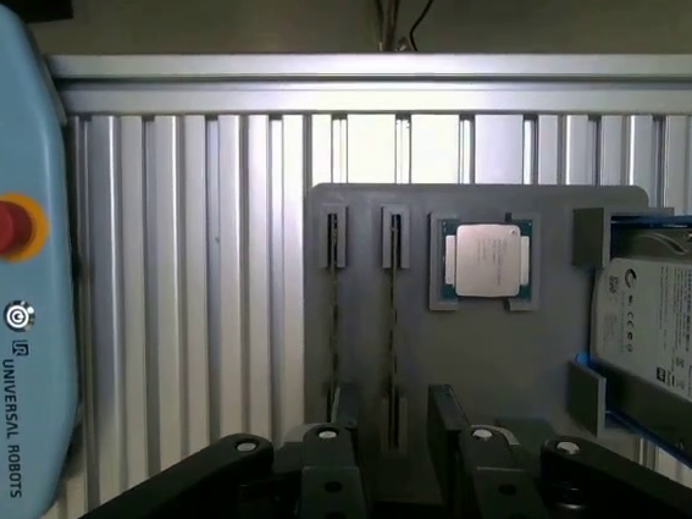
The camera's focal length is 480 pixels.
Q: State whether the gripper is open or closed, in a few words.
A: Open
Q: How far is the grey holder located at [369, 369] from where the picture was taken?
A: about 29.5 cm
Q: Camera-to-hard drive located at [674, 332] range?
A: about 21.0 cm
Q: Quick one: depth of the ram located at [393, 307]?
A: about 29.0 cm
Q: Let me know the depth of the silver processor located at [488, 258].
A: about 27.6 cm
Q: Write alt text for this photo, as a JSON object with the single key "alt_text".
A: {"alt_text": "View from above of a robot gripper over a grey fixture holding computer parts, including a processor and a drive, on a ribbed metal table with a Universal Robots teach pendant at the left."}
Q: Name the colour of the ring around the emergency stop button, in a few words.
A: Yellow-orange
